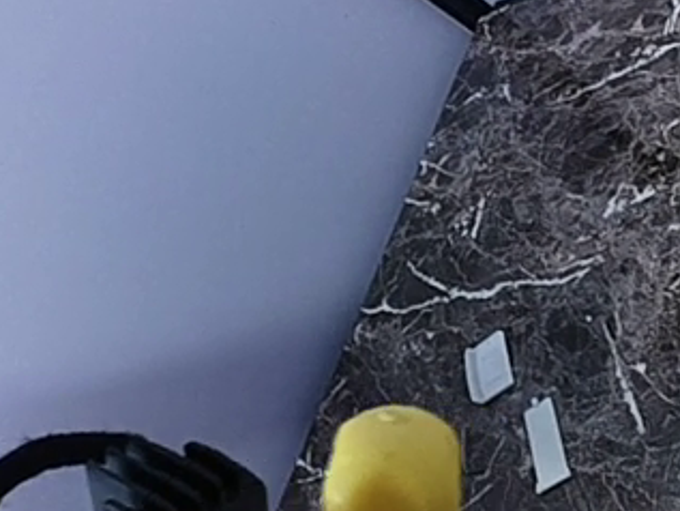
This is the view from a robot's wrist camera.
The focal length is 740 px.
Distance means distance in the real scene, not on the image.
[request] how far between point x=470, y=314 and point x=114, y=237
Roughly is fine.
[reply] They're about 33 cm apart.
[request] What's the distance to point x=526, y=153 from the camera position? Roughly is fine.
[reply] The camera is 60 cm from point x=526, y=153.
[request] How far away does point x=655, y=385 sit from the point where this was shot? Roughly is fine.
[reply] That's 40 cm.
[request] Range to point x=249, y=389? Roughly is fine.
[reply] 72 cm, roughly.
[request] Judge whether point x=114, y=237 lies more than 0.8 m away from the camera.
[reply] no
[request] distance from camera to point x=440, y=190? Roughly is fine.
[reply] It's 69 cm away.
